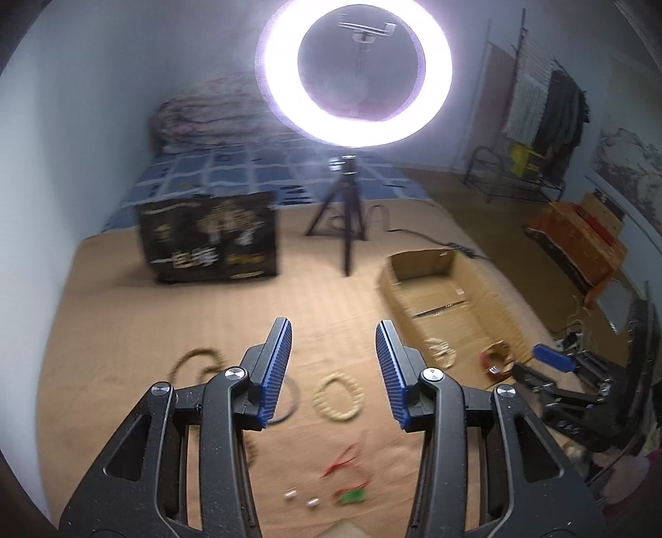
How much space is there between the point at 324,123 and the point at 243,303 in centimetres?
29.2

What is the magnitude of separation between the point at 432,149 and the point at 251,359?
215.5cm

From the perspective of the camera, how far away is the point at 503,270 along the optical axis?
105.9 cm

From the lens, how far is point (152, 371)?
0.848 feet

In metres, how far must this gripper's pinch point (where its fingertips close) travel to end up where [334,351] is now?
0.220

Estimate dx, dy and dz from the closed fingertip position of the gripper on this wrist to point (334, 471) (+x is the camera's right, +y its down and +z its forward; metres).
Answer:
(0.003, 0.197, 0.079)

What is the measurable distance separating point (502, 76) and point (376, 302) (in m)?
2.422

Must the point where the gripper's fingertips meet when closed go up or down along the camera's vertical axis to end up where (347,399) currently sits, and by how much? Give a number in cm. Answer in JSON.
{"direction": "down", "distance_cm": 13.6}

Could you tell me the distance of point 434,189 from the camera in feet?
5.382

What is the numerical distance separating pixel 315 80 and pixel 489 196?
183.1 centimetres

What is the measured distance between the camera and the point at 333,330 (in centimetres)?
35.8

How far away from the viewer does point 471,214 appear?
4.736ft

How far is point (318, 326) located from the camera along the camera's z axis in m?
0.360

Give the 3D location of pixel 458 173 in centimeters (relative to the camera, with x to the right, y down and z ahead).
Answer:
(114.6, -79.0, 201.1)

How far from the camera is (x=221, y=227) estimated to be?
0.353 m

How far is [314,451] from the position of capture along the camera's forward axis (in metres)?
0.227

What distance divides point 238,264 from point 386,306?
9.68 inches

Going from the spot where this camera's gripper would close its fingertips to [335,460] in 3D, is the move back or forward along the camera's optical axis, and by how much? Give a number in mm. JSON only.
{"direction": "forward", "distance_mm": 90}

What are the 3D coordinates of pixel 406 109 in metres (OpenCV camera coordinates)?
(0.109, -0.223, 0.316)

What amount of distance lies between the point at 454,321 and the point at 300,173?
63.7 centimetres

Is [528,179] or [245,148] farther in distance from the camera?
[528,179]

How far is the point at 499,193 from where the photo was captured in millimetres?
1822

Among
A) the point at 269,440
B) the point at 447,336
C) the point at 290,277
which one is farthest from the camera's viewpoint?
the point at 290,277

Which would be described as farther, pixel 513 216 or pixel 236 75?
pixel 513 216

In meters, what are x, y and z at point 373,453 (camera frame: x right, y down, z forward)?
(0.048, 0.222, 0.229)

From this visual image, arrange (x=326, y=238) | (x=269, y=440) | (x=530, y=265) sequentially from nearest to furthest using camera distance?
(x=269, y=440)
(x=326, y=238)
(x=530, y=265)
